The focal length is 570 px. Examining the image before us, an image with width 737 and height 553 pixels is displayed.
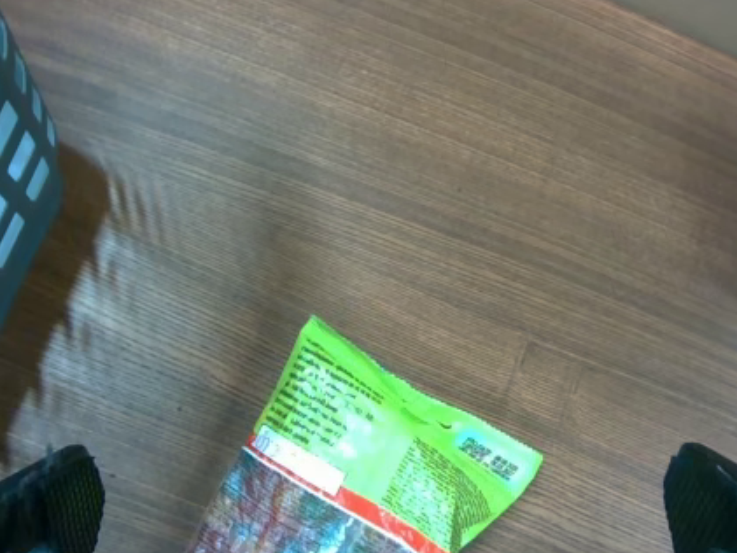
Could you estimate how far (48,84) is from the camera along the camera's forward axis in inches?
14.00

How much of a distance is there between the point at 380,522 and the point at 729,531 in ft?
0.683

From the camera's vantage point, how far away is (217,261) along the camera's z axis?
0.334 metres

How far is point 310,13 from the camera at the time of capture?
0.397 meters

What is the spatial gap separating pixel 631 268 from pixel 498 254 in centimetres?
9.0

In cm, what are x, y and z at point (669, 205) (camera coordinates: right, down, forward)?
(20.8, -4.9, 38.4)

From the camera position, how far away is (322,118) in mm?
372

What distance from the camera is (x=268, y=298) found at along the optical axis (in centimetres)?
33.1

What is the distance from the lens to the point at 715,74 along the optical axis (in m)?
0.424

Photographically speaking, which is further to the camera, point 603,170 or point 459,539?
point 603,170

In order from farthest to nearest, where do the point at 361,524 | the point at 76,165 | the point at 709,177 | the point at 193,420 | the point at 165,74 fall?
the point at 709,177 → the point at 165,74 → the point at 76,165 → the point at 193,420 → the point at 361,524

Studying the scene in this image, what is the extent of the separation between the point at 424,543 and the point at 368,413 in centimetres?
6.4

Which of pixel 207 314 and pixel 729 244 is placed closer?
pixel 207 314

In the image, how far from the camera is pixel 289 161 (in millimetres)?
359

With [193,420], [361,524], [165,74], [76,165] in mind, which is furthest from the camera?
[165,74]

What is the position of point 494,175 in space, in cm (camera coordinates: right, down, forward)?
(8.4, -6.7, 37.4)

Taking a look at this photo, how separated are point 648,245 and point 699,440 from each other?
0.413 feet

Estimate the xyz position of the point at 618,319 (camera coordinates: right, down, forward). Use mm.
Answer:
(158, 27, 353)

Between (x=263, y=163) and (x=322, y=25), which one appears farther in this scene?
(x=322, y=25)

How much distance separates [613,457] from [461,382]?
99mm

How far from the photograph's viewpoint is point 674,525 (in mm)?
92

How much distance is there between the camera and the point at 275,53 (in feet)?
1.257

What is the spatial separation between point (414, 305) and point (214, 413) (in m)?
0.128
